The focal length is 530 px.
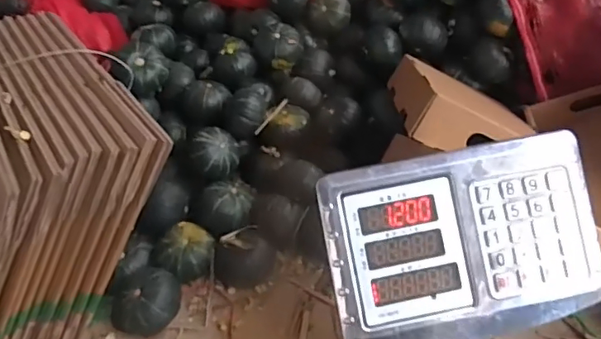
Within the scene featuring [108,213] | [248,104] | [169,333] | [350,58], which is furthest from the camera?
[350,58]

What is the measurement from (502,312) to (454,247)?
0.228 ft

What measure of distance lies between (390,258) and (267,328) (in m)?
0.406

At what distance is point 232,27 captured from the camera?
1.183 metres

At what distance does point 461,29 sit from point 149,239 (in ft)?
2.246

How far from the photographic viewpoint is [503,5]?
0.896 m

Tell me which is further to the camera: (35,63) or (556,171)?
(35,63)

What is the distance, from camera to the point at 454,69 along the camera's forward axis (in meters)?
0.990

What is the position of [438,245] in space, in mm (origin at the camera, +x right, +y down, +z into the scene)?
(124, 68, 470)

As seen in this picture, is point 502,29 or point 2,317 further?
point 502,29

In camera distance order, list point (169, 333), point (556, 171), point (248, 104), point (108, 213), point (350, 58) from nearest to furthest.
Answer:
point (556, 171), point (108, 213), point (169, 333), point (248, 104), point (350, 58)

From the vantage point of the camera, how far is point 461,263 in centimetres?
46.5

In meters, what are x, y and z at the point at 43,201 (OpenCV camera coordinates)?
(-0.321, 0.038, 0.690)

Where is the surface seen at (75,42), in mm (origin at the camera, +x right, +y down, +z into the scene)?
(-377, -215, 904)

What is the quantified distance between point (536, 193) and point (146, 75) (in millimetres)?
755

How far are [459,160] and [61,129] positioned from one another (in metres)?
0.545

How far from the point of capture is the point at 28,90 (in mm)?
816

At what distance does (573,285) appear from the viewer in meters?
0.462

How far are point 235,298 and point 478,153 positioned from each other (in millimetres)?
524

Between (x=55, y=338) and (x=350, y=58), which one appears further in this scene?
(x=350, y=58)

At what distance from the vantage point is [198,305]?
858 mm

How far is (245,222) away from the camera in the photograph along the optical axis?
0.901 meters

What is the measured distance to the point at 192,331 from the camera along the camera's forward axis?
0.834m
